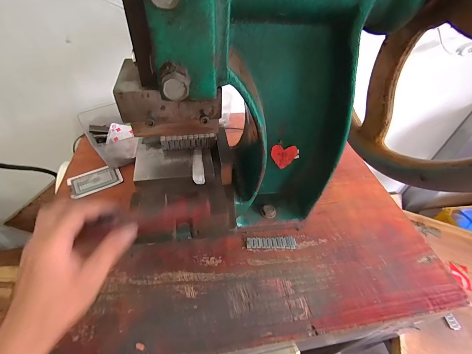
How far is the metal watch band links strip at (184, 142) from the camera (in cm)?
33.4
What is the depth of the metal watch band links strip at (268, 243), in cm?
36.9
